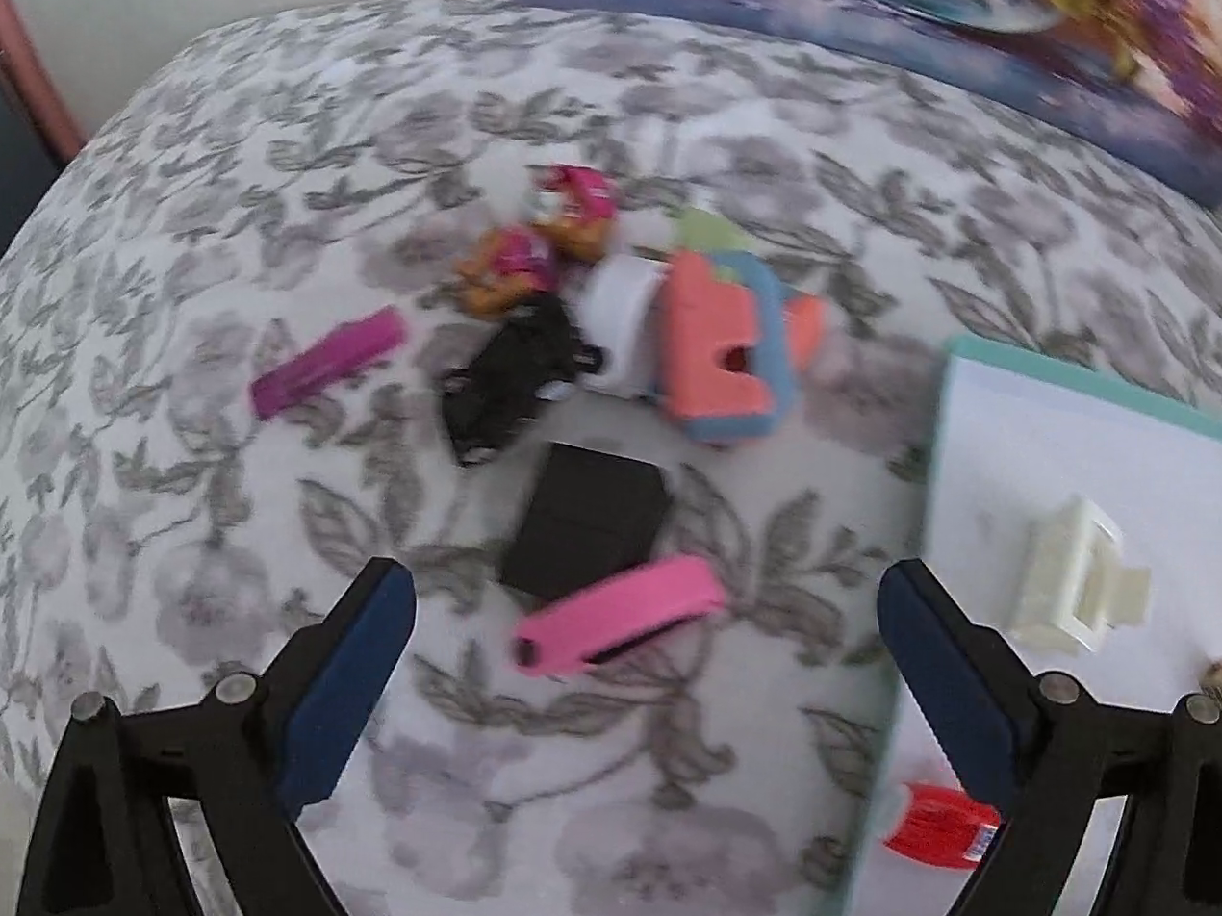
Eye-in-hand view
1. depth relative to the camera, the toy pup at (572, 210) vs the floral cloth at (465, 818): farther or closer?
Farther
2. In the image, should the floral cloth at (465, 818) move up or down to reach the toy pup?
Up
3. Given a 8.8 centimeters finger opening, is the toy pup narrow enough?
Yes
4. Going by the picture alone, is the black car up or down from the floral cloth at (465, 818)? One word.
Up
